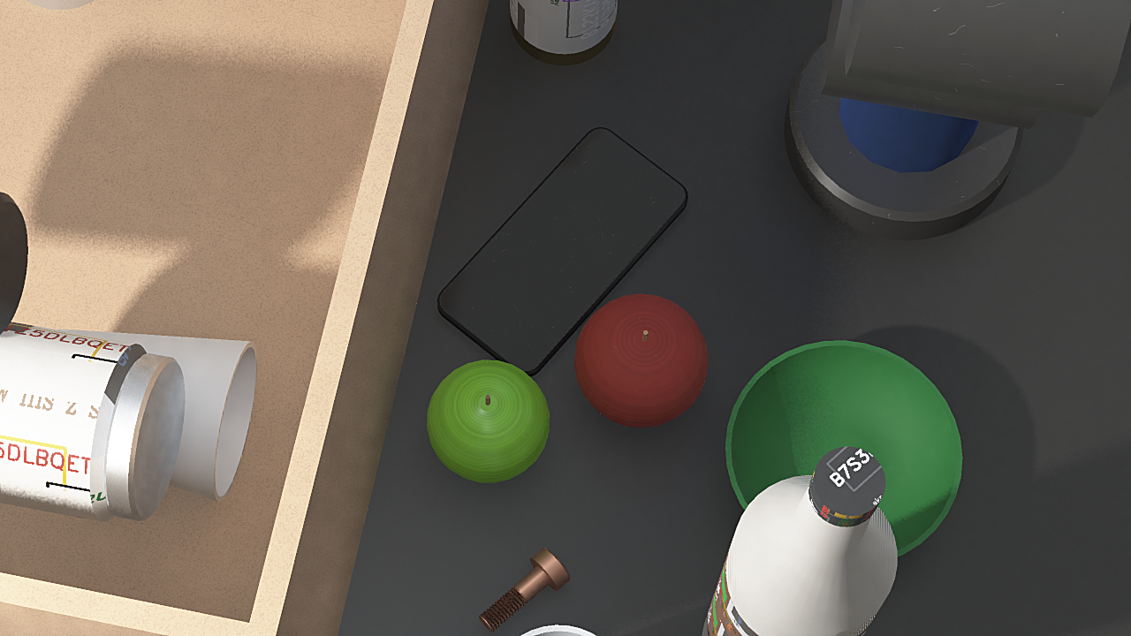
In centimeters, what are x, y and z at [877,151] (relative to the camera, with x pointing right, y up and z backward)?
(17.4, 9.3, -129.5)

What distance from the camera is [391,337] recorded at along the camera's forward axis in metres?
1.226

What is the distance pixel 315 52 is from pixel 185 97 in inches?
3.15

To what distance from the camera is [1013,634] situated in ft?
4.101

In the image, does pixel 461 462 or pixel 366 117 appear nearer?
pixel 461 462

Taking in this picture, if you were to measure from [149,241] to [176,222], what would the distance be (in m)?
0.019

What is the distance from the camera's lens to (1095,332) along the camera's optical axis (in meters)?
1.313

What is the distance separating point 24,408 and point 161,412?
0.068m

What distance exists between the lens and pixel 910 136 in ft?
4.149

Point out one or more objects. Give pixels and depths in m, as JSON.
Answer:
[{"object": "bowl", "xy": [849, 412], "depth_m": 1.288}, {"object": "bottle", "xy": [809, 555], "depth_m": 1.020}]

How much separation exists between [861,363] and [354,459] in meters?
0.293

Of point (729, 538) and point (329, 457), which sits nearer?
point (329, 457)

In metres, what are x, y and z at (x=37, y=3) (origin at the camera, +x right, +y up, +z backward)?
(-0.310, 0.184, -1.366)

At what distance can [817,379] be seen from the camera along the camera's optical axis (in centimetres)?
128.3

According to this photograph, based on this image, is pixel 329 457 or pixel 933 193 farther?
pixel 933 193

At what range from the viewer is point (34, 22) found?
53.72 inches

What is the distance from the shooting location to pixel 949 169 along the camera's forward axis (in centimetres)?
130.9

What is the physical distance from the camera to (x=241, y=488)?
1266 millimetres
